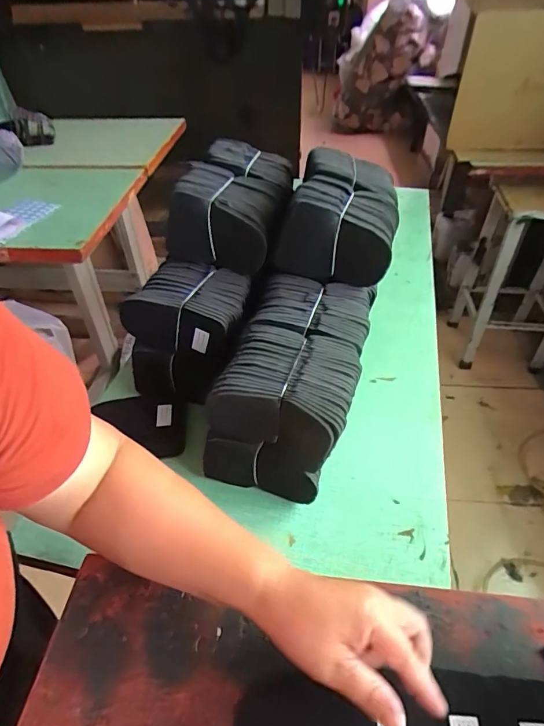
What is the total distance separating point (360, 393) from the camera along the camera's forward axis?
28.37 inches

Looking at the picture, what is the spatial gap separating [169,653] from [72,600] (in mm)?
106

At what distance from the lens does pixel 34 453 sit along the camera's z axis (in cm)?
28.8

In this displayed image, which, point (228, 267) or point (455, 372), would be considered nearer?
point (228, 267)

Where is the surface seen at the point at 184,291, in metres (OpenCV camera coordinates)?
(-0.118, -0.097, 0.597)

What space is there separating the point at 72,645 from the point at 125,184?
1304mm

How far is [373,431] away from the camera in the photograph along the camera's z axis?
2.174ft

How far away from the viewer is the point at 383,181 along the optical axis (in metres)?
0.661

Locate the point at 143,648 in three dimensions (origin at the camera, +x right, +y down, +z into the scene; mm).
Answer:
(-113, 250, 385)

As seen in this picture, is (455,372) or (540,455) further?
(455,372)

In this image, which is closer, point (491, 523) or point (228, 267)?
point (228, 267)

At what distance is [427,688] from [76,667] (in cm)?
28.5

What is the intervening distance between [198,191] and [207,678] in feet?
1.789

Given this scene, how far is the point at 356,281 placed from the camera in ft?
1.974

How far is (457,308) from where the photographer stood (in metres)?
1.864

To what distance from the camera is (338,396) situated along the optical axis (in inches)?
18.43

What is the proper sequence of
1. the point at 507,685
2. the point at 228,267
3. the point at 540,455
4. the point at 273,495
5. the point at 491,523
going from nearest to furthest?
the point at 507,685
the point at 273,495
the point at 228,267
the point at 491,523
the point at 540,455

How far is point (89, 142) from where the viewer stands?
1.538m

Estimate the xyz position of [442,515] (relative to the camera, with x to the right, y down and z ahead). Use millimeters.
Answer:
(213, 190, 551)

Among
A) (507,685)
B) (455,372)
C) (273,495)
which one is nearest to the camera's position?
(507,685)

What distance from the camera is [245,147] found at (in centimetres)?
71.2

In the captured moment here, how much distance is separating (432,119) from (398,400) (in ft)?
5.194

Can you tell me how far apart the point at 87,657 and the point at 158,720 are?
0.265ft
